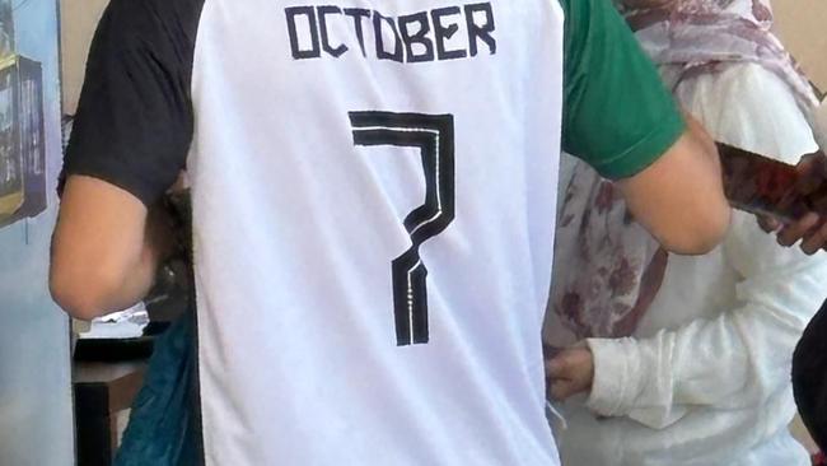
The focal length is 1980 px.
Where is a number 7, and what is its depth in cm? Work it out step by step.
Pixel: (424, 214)
Edge pixels: (414, 115), (419, 341)
Size in the image = √((419 - 414)² + (341 - 115)²) = 226 px
Real size ≈ 25.0 cm
Depth = focal length · real size / size in the image = 1980 · 25.0 / 226 = 219.0 cm
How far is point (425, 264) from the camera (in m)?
2.203
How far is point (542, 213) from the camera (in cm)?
227.8
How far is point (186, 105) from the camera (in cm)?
208.5
